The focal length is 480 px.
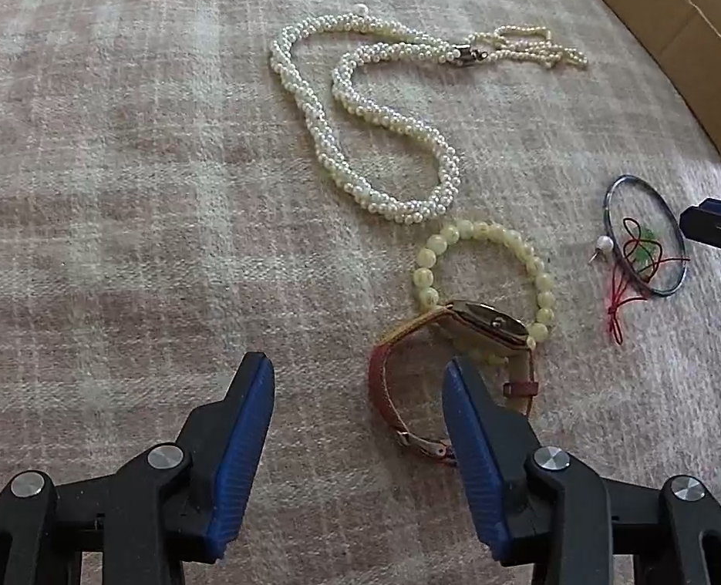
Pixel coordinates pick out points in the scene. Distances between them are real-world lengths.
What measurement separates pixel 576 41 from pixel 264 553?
0.331 m

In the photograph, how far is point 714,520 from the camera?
0.183 ft

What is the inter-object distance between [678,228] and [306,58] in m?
0.231

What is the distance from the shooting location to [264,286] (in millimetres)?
164

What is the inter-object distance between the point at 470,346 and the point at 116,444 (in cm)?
13.0

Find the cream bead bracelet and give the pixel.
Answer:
(483, 272)

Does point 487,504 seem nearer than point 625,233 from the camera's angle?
Yes

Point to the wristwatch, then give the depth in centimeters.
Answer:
(489, 322), 16.2 centimeters

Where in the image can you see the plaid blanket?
[43, 145]

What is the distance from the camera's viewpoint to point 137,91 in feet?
0.554

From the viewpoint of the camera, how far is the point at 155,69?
174 mm

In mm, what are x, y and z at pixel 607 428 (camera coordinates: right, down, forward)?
(110, 63, 187)

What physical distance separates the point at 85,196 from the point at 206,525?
0.446 feet

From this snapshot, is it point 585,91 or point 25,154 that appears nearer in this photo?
point 25,154

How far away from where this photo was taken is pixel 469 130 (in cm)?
20.9

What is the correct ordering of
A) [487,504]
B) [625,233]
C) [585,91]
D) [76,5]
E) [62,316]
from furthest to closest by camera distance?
[585,91] → [625,233] → [76,5] → [62,316] → [487,504]

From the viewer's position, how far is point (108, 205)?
0.154 meters

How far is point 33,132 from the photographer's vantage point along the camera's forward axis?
15.1 cm

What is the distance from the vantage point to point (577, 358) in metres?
0.192

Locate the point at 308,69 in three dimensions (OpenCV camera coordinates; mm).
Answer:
(-24, -99, 196)

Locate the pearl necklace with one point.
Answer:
(375, 122)
